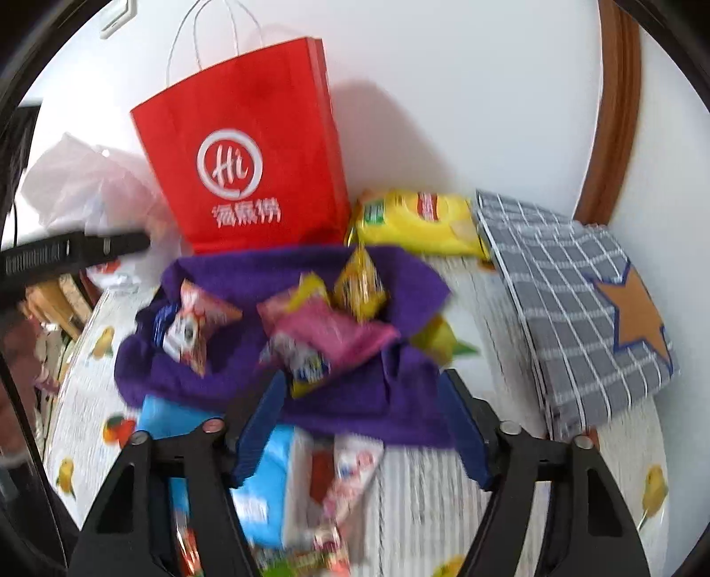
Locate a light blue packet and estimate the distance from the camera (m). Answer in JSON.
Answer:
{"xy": [261, 478], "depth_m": 0.140}

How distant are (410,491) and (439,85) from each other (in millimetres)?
460

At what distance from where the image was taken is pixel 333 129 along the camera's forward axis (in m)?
0.26

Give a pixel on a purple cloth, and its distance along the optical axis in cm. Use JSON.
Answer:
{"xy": [266, 274], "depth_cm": 33.6}

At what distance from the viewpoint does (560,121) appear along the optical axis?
278 millimetres

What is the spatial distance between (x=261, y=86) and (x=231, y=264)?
0.23 meters

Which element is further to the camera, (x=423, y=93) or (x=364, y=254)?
(x=423, y=93)

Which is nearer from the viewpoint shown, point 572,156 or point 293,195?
point 293,195

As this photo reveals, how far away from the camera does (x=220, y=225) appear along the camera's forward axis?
1.010 feet

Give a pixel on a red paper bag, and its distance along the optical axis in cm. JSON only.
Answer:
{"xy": [247, 164], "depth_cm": 24.3}

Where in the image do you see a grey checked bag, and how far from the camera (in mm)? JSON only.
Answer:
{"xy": [576, 311], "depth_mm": 243}

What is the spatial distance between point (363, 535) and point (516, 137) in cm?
52.3

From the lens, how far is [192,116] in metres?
0.19

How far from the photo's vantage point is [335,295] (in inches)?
10.33

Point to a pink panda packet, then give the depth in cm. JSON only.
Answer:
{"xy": [191, 328], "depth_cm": 23.4}

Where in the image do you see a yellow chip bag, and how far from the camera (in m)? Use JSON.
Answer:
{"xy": [416, 221], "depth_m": 0.330}

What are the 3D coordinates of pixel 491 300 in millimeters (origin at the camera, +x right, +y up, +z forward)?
(150, 2, 291)

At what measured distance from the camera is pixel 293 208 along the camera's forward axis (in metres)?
0.28

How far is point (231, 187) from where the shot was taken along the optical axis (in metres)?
0.26

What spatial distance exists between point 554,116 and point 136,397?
680 millimetres

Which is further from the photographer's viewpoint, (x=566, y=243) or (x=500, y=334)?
(x=566, y=243)

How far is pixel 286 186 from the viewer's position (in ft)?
0.87

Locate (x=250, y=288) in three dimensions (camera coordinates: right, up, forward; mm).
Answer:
(-140, 17, 328)
